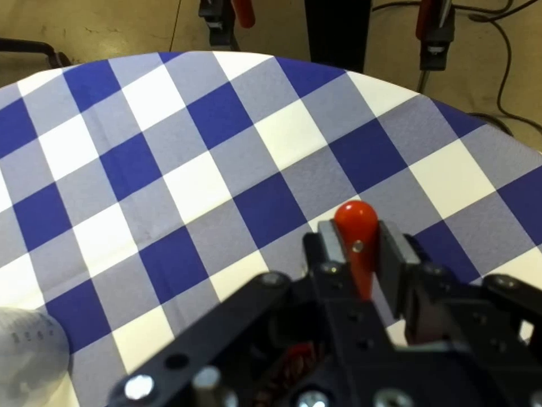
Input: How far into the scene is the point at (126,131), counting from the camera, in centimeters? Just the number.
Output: 34.0
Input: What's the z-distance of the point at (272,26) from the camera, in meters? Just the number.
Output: 1.201
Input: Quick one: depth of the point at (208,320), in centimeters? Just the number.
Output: 10.4
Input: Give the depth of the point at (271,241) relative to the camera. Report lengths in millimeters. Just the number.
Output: 300
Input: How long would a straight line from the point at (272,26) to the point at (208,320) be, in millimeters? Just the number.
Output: 1224
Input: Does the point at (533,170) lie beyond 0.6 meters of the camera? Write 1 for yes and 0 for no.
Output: 0
